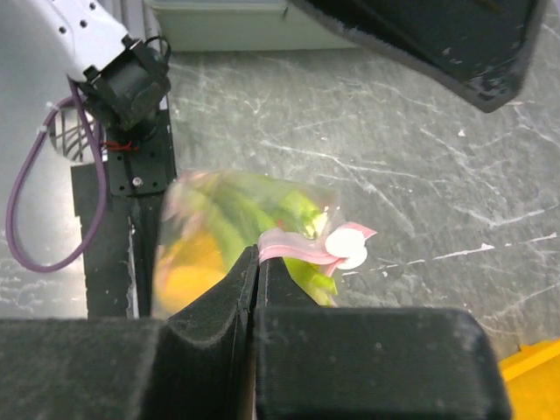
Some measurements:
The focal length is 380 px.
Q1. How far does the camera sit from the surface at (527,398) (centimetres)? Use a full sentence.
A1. The range from the camera to the surface at (527,398) is 50.2 cm.

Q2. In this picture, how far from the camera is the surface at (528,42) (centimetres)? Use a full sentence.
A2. From where the picture was taken, the surface at (528,42) is about 10.1 cm away.

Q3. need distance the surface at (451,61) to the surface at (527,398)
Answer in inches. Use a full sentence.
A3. The straight-line distance between the surface at (451,61) and the surface at (527,398) is 22.2 in.

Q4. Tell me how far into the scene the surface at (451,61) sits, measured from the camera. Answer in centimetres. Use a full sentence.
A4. The distance from the camera to the surface at (451,61) is 10.8 cm.

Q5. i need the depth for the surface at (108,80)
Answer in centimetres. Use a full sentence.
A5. The surface at (108,80) lies at roughly 36.0 cm from the camera.

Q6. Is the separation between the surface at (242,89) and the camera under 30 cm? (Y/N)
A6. N

